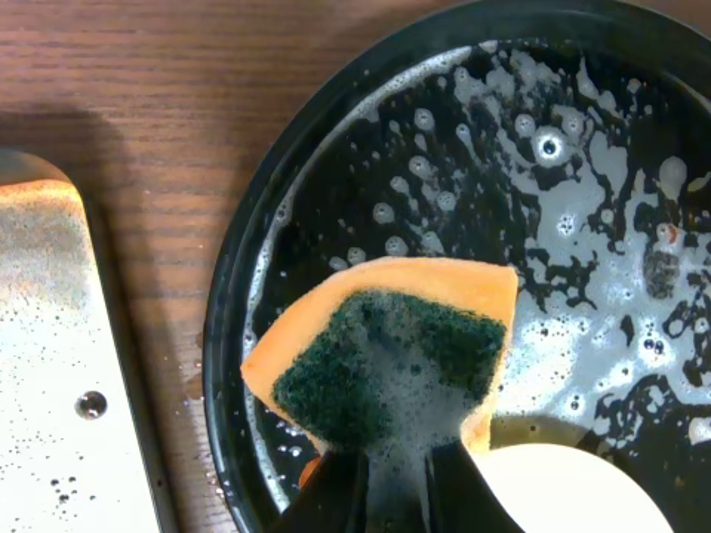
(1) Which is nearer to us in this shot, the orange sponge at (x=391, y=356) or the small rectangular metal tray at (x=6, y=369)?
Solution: the orange sponge
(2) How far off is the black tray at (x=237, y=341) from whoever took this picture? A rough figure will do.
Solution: 22 centimeters
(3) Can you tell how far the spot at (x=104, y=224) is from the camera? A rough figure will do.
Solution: 22 centimeters
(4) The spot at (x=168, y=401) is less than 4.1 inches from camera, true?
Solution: no
